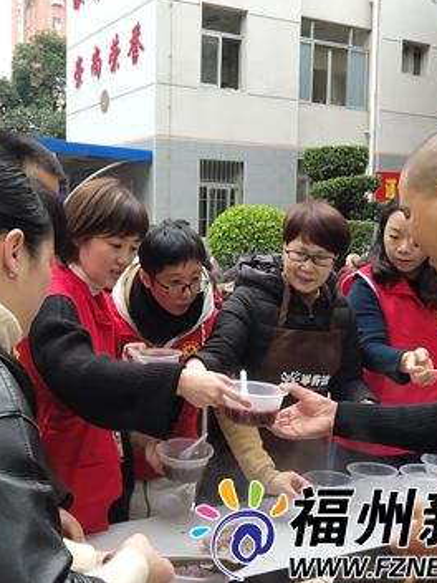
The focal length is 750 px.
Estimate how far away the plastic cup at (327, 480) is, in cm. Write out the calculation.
Edges: (307, 480), (351, 478)
Actual size ≈ 12.0 cm
Size in the image = √((351 − 307)² + (480 − 478)²) = 44 px
Distance = focal length × actual size ÷ size in the image = 750 × 12.0 ÷ 44 = 204.5 cm
